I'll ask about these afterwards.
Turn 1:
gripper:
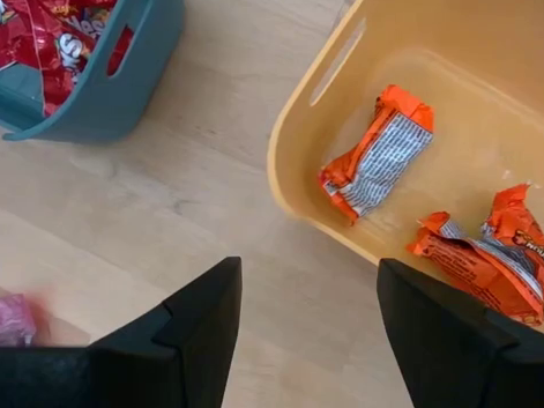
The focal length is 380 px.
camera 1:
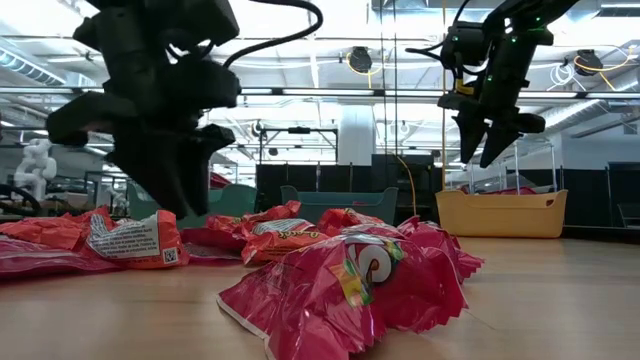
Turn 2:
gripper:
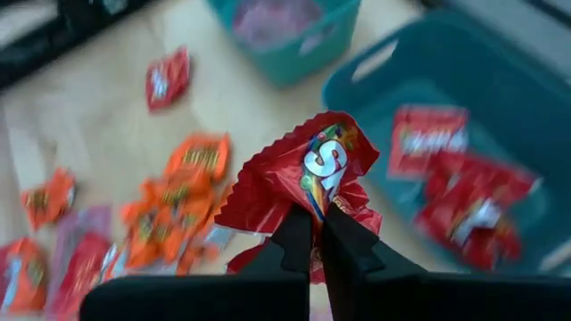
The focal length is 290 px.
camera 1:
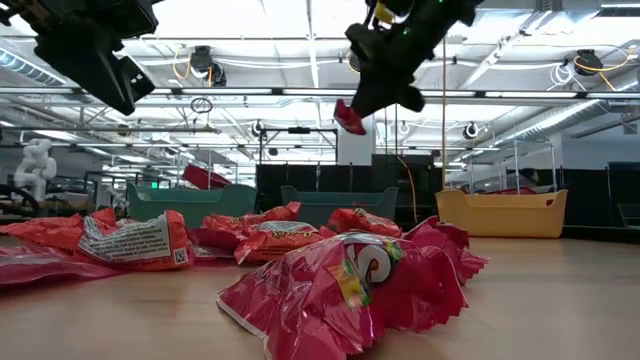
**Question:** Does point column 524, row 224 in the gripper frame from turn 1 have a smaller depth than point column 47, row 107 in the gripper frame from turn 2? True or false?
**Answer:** true

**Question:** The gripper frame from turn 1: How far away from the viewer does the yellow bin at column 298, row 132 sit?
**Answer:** 17.4 centimeters

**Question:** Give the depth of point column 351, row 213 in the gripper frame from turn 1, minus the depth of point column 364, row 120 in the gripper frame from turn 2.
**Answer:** -9.3 centimeters

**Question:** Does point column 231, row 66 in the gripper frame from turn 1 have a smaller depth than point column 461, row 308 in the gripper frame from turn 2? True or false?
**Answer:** false

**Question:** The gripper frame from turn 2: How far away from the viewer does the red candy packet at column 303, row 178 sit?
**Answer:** 10.0 centimeters

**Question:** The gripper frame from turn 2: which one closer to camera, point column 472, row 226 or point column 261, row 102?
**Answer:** point column 472, row 226

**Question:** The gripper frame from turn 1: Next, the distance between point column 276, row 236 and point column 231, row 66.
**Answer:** 11.2 centimeters

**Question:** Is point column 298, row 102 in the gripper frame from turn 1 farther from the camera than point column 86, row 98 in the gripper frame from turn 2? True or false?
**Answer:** false

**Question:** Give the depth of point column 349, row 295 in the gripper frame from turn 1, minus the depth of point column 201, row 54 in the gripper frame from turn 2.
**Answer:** -16.7 centimeters

